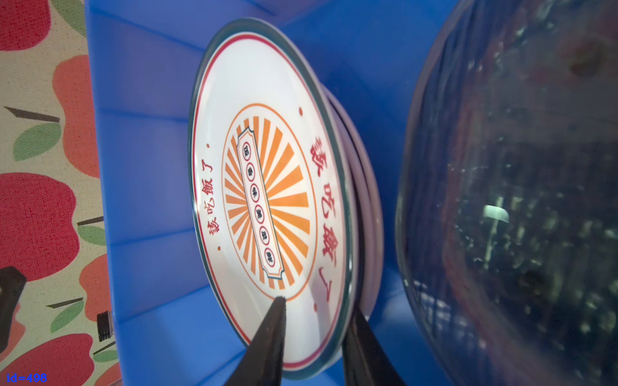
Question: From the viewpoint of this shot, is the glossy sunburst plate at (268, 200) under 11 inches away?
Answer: Yes.

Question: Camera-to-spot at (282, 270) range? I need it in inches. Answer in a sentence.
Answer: The z-distance from the camera to the spot at (282, 270) is 5.0 inches.

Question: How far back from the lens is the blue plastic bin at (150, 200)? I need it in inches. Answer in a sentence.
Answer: In camera coordinates, the blue plastic bin at (150, 200) has a depth of 7.2 inches.

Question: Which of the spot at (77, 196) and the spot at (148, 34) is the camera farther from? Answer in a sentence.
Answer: Of the spot at (77, 196) and the spot at (148, 34), the more distant from the viewpoint is the spot at (77, 196).

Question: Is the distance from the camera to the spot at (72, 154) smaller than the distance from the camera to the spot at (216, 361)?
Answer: No.

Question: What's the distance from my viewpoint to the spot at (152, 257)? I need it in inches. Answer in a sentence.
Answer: Seen from the camera, the spot at (152, 257) lies at a depth of 7.4 inches.

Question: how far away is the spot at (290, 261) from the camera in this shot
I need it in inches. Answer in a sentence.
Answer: From the look of it, the spot at (290, 261) is 4.7 inches from the camera.

